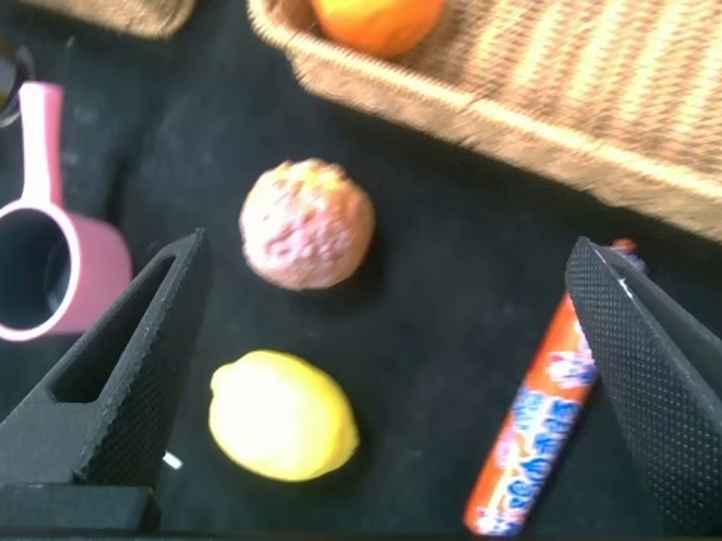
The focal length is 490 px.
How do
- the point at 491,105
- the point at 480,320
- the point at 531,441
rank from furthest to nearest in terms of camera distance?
the point at 480,320, the point at 531,441, the point at 491,105

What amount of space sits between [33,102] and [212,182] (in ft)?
0.381

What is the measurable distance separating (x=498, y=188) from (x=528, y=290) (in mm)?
60

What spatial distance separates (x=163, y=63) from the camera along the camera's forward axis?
35.0cm

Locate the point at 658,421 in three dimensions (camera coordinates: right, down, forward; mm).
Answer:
(53, 27, 87)

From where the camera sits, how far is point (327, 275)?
0.889ft

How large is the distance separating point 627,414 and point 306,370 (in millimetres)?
198

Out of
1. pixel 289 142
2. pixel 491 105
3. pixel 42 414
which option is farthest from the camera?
pixel 289 142

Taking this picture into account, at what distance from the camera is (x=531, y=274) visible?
0.897ft

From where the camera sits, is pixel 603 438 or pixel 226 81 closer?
pixel 603 438

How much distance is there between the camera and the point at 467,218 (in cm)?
28.5

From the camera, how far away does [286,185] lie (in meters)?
0.264

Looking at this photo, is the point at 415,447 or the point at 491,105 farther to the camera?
the point at 415,447

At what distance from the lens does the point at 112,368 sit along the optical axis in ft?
0.287

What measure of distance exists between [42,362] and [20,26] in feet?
0.900

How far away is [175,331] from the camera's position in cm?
10.2

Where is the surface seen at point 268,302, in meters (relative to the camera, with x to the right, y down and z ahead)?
(-0.060, 0.021, 0.315)

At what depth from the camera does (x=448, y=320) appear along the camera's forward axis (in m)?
0.284

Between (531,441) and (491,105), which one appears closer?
(491,105)

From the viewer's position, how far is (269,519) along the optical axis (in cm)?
30.6

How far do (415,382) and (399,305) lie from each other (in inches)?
1.81

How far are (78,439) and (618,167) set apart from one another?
213 mm

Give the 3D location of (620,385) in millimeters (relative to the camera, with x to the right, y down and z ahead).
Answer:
(53, 24, 100)
